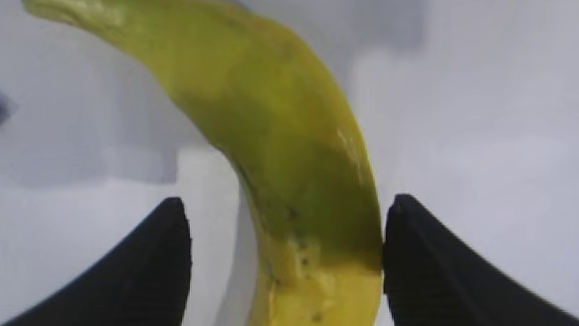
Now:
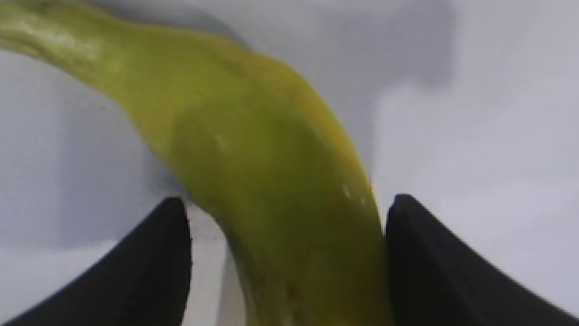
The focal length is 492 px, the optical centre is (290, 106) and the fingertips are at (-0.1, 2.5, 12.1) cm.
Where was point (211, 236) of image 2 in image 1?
[226, 171]
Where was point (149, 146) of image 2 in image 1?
[170, 98]
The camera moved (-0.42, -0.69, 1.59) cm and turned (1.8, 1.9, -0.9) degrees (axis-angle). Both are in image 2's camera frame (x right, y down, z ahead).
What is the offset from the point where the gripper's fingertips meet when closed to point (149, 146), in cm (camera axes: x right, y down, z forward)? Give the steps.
In image 1: (170, 98)
Lens distortion: small
Corrected for the turn = (170, 98) rotated by (-1.8, -1.9, 0.9) degrees = (153, 111)
Shift in y = 111 − 146 = -35 px
Pixels from centre = 111 − 106 = 5 px
Depth = (focal length × move down − pixels from centre × move ahead) ÷ shift = (492 × (-0.69) − 5 × 1.59) ÷ (-35) = (-339.48 − 7.95) ÷ (-35) = -347.43 ÷ (-35) = 9.9 cm
Right of the camera = (x − centre x) × depth ÷ focal length = (149 − 290) × 9.9 ÷ 492 = -2.8 cm
Down from the camera = (y − centre y) × depth ÷ focal length = (146 − 106) × 9.9 ÷ 492 = 0.8 cm
Offset = (right, down, depth) − fingertips = (-2.8, 0.8, 9.9) − (-0.1, 2.5, 12.1) = (-2.7, -1.7, -2.2) cm
If I closed now, would that point be between the fingertips? no
